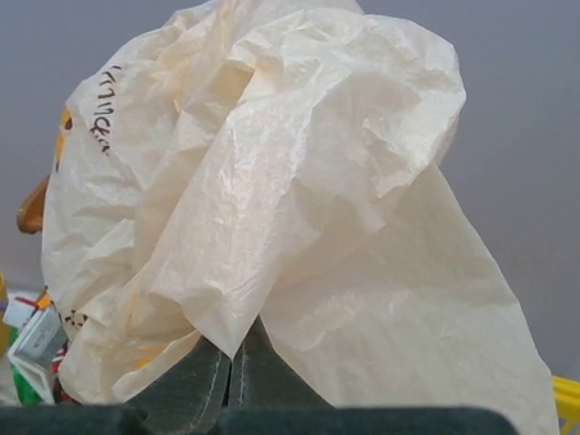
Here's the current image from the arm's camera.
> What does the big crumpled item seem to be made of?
Thin plastic
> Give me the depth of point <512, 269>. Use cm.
69.6 centimeters
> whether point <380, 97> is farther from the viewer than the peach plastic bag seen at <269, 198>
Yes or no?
yes
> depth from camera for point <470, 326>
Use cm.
18.6 centimeters
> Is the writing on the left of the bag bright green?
No, the writing on the left of the bag is dark brown or black.
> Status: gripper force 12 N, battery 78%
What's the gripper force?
The gripper force is 12 N.
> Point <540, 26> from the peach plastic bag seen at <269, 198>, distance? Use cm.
50.8 centimeters
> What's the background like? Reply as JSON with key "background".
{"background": "plain grey wall"}
